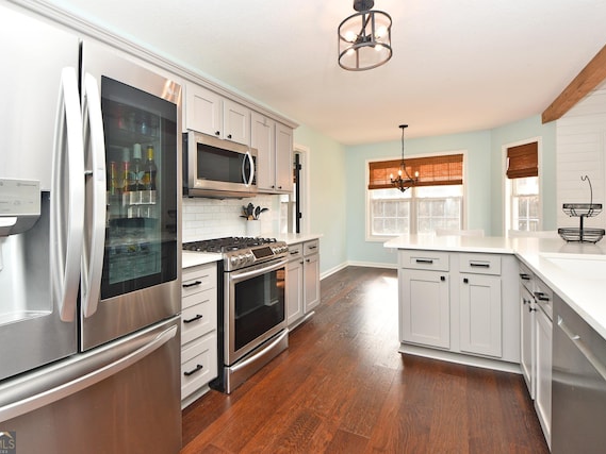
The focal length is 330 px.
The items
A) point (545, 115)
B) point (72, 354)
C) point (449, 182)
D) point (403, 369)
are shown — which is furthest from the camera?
point (449, 182)

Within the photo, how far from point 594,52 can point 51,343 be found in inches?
167

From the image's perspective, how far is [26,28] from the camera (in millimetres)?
901

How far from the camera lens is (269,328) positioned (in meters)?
2.64

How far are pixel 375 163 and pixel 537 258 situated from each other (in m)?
4.87

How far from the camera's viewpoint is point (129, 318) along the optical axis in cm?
122

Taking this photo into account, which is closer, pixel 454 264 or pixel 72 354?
pixel 72 354

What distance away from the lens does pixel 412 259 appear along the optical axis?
275 cm

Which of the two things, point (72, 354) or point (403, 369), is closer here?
point (72, 354)

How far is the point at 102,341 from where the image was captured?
113cm

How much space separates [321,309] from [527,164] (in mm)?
3815

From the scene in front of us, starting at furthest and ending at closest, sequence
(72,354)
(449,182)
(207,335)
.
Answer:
(449,182), (207,335), (72,354)

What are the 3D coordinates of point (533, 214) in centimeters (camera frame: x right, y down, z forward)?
(347, -19, 517)

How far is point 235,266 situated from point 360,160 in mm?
5105

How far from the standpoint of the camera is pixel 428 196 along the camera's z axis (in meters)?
6.40

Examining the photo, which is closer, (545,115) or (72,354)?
(72,354)

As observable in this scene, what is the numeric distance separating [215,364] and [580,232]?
2917 mm

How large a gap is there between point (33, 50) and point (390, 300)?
417 cm

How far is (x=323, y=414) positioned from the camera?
6.47ft

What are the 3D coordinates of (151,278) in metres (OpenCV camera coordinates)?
(-0.63, 0.21, 1.35)

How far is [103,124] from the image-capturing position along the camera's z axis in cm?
111

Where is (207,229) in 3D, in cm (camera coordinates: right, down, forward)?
(-92, 2, 312)

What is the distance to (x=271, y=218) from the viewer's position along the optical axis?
412cm
